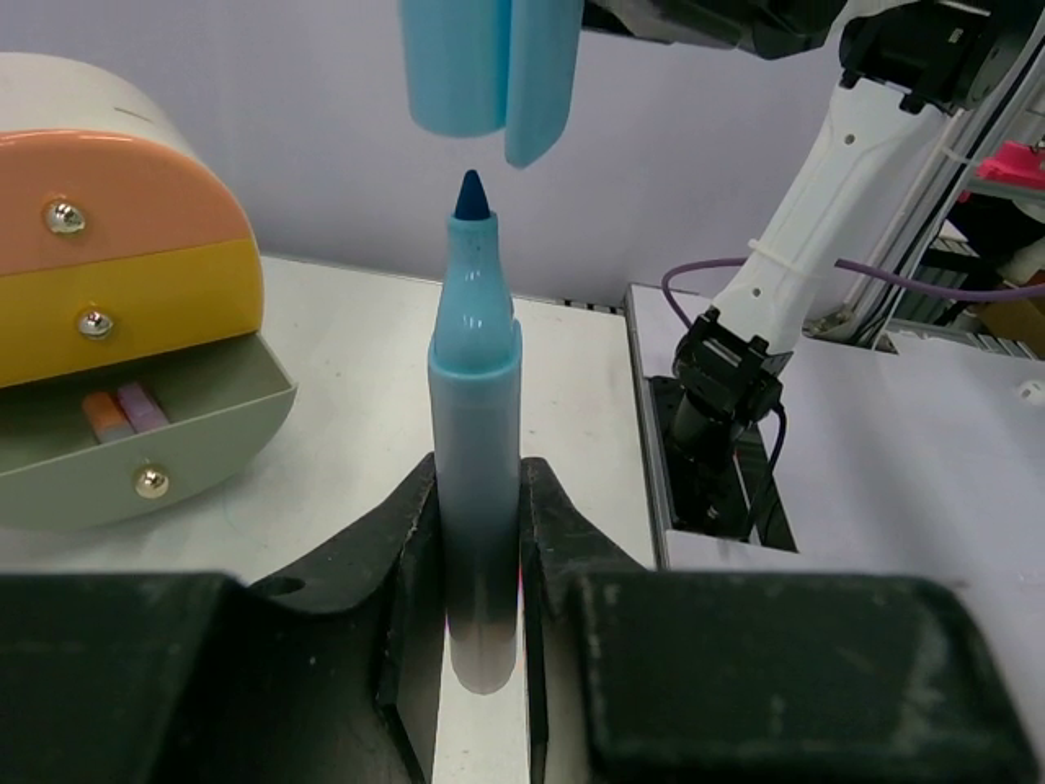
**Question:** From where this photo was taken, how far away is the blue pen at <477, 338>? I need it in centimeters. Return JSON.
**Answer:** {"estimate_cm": 9.6}

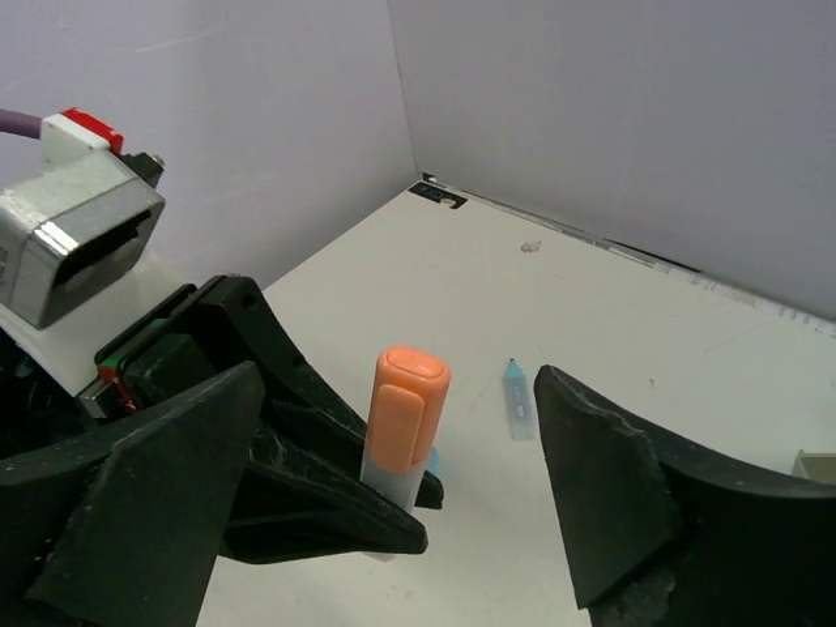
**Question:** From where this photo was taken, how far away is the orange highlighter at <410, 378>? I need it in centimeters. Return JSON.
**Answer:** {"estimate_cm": 15.1}

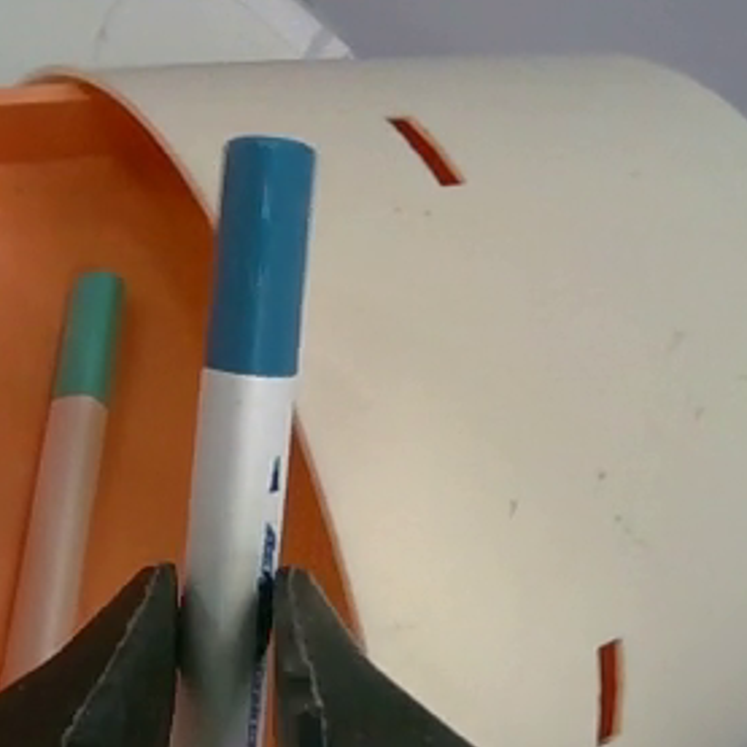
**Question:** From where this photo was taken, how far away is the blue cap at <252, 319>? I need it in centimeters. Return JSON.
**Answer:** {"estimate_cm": 13.6}

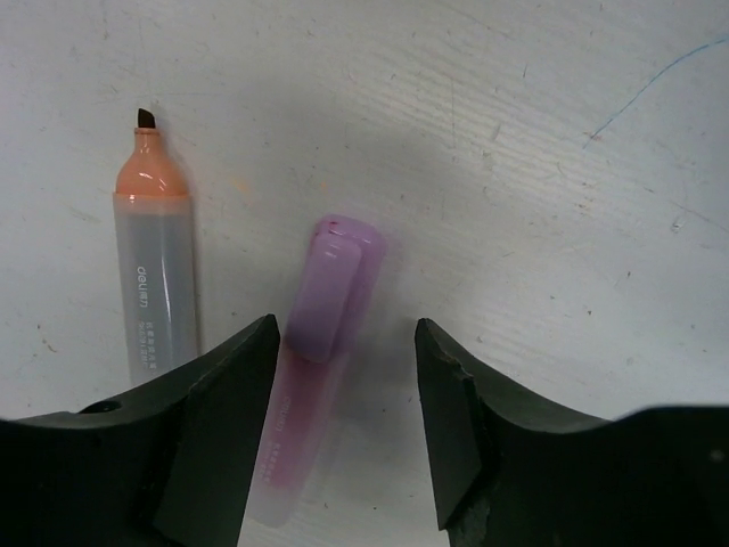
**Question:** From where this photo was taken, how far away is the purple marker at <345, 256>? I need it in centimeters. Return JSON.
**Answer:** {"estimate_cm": 13.9}

